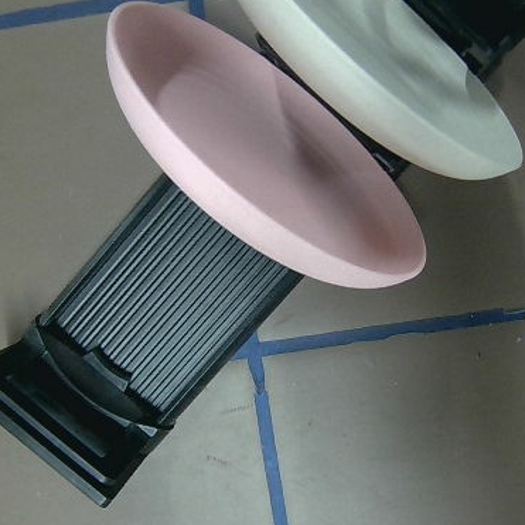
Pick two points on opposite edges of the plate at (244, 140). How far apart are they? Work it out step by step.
True size ≈ 17.3 cm
Edge pixels: (109, 23), (403, 280)
Size in pixels = √((403 − 109)² + (280 − 23)²) = 390 px
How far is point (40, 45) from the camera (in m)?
0.427
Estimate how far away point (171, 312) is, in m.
0.437
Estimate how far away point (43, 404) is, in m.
0.400
